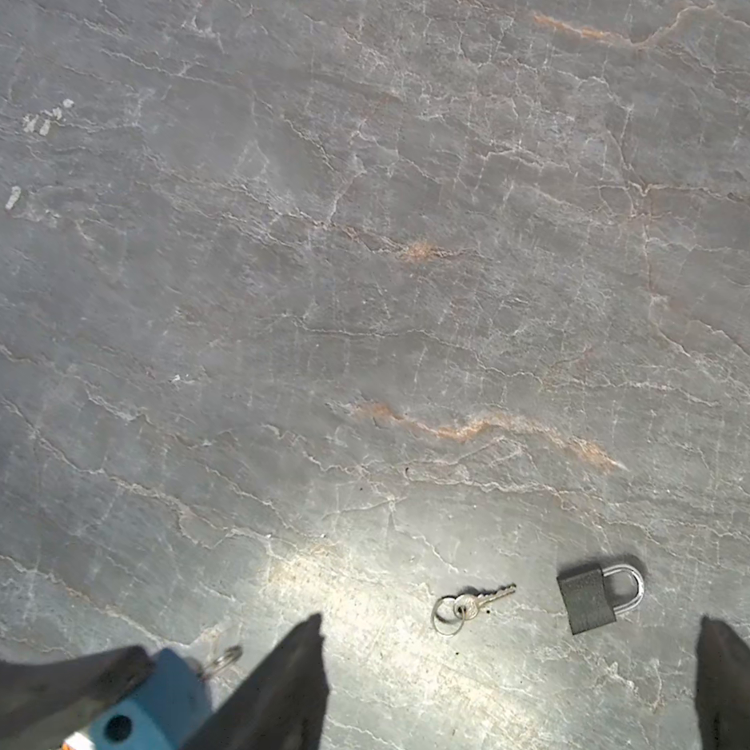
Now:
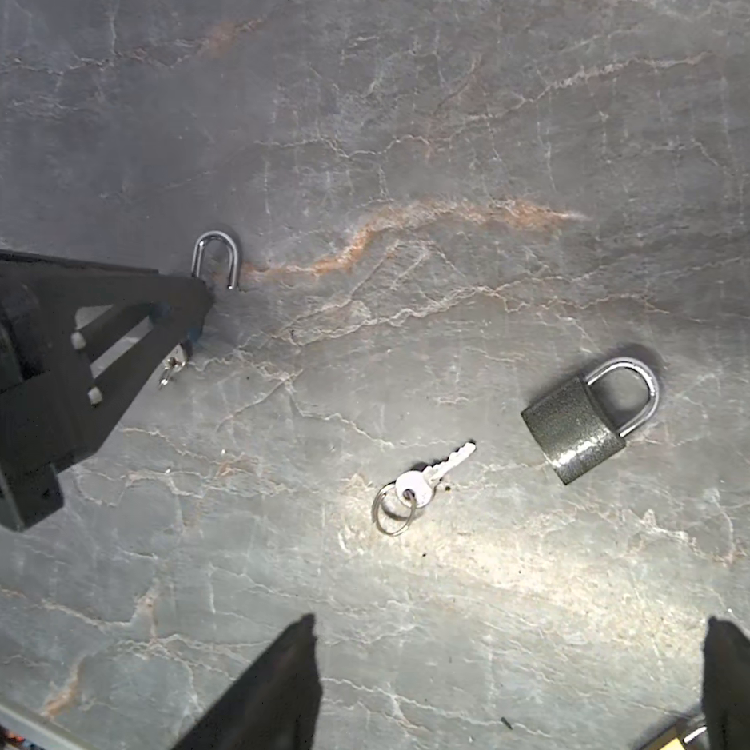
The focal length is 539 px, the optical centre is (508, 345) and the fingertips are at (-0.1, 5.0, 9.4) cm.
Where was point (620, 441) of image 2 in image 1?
[613, 616]
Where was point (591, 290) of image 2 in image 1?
[617, 514]
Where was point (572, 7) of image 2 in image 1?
[652, 343]
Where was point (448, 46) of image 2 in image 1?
[572, 330]
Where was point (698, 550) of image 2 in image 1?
[637, 695]
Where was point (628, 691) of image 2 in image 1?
out of view
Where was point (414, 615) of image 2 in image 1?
[436, 694]
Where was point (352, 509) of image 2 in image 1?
[413, 607]
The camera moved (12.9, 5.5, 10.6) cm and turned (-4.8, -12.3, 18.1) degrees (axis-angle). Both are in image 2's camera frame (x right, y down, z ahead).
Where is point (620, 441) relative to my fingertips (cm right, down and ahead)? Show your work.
Match in image 1: (613, 616)
Lens distortion: small
With the camera's turn undone = (613, 616) rotated by (4.8, 12.3, -18.1) degrees = (811, 516)
Parallax in x = 811 - 620 = 191 px
Pixels from centre = 811 - 508 = 303 px
Depth = (focal length * move right - pixels from centre * move ahead) / parallax = (539 * 12.9 - 303 * 10.6) / 191 = (6953.1 - 3211.8) / 191 = 3741.3 / 191 = 19.6 cm
Right of the camera ~ 4.1 cm
Down from the camera ~ 3.3 cm
From the fingertips = (right, down, depth) - fingertips = (4.1, 3.3, 19.6) - (-0.1, 5.0, 9.4) = (4.2, -1.7, 10.2) cm
Between the fingers? no
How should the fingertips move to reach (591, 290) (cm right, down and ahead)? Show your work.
Match in image 1: (617, 514)
Lens distortion: small
With the camera's turn undone = (617, 514) rotated by (4.8, 12.3, -18.1) degrees = (784, 414)
Parallax in x = 784 - 591 = 193 px
Pixels from centre = 784 - 508 = 276 px
Depth = (focal length * move right - pixels from centre * move ahead) / parallax = (539 * 12.9 - 276 * 10.6) / 193 = (6953.1 - 2925.6) / 193 = 4027.5 / 193 = 20.9 cm
Right of the camera = (x - centre x) * depth / focal length = (591 - 508) * 20.9 / 539 = 3.2 cm
Down from the camera = (y - centre y) * depth / focal length = (290 - 345) * 20.9 / 539 = -2.1 cm
From the fingertips = (right, down, depth) - fingertips = (3.2, -2.1, 20.9) - (-0.1, 5.0, 9.4) = (3.3, -7.1, 11.5) cm
Between the fingers? no
